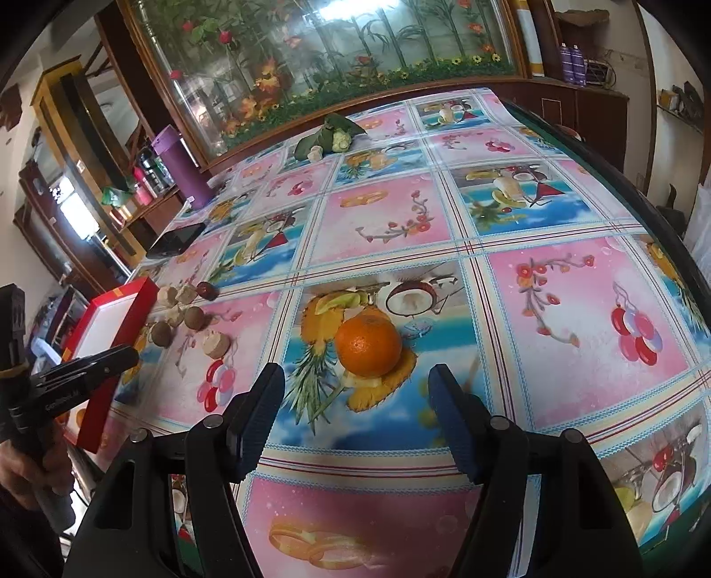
I need to know which is nearer the camera, the spot at (215, 90) or the spot at (310, 188). For the spot at (215, 90) versus the spot at (310, 188), closer to the camera is the spot at (310, 188).
By what amount is the spot at (168, 149) deeper than the spot at (465, 508) (mm)? Compared with the spot at (465, 508), the spot at (168, 149) is farther from the lens by 353 mm.
Measure how far the spot at (168, 149) and the spot at (465, 508) are from each other. Answer in mm. Measured in 3D, the distance from the spot at (168, 149) to the spot at (465, 508) is 713 mm.
What's the distance to the spot at (327, 474) from the camera position (mm)? The distance from the camera to the spot at (327, 474) is 115 mm.
I'd like the distance from the camera to the spot at (126, 248). Answer in mm. The camera is separated from the spot at (126, 248) by 1754 mm.
What distance separates the spot at (271, 353) from the camera (mm)? The depth of the spot at (271, 353) is 184 mm.
